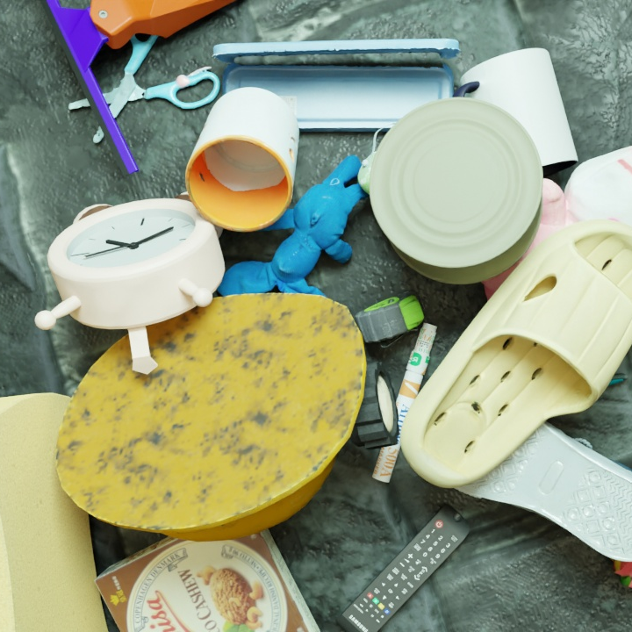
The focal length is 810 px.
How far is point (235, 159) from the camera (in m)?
0.620
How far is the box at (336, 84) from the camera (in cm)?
69.3
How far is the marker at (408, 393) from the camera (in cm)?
72.1
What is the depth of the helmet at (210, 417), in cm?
65.1
